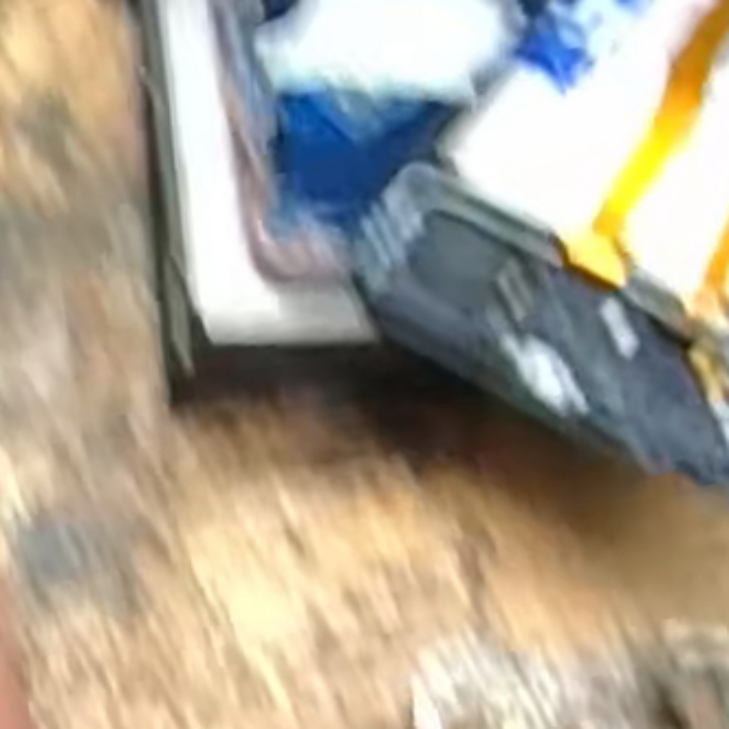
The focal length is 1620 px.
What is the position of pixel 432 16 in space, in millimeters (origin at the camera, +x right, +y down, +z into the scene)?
(12, -63, 304)

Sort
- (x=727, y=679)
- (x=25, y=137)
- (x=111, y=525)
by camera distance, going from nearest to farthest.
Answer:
1. (x=727, y=679)
2. (x=111, y=525)
3. (x=25, y=137)

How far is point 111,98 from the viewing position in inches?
12.67

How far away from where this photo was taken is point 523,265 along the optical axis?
26.0cm

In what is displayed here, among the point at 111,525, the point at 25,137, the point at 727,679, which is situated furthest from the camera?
the point at 25,137

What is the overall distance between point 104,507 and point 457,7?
0.112 m

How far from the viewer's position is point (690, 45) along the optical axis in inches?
11.03

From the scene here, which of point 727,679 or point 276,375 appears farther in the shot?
point 276,375

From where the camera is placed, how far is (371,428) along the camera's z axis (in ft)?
0.931

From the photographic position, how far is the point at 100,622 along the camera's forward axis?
10.30 inches

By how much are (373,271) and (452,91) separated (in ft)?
0.174

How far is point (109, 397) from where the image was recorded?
0.285 meters

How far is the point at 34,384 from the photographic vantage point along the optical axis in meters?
0.285

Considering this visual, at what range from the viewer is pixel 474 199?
26.5cm

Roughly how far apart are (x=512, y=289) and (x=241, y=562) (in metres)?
0.063

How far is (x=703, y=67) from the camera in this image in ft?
0.915

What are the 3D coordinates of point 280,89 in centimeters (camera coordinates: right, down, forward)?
(-1.5, -4.9, 29.8)

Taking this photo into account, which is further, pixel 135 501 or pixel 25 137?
pixel 25 137

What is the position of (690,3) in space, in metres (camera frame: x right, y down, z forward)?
(0.054, -0.061, 0.287)

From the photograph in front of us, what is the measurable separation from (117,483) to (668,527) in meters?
0.095

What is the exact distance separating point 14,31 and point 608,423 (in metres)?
0.155
